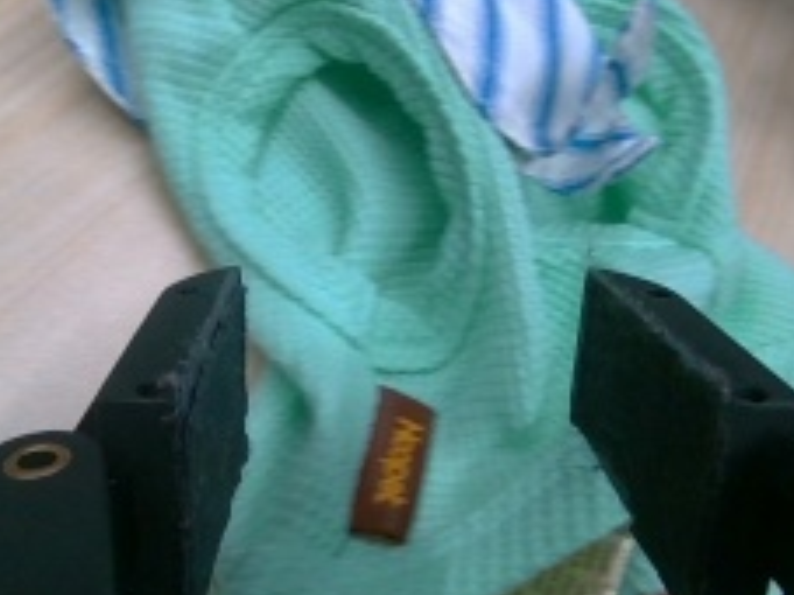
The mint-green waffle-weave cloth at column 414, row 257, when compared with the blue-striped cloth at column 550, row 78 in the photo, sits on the left.
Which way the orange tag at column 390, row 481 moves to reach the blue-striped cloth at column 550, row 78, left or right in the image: right.
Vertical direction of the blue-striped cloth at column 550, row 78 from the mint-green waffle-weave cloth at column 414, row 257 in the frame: up
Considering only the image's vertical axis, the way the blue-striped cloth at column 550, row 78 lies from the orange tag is up.
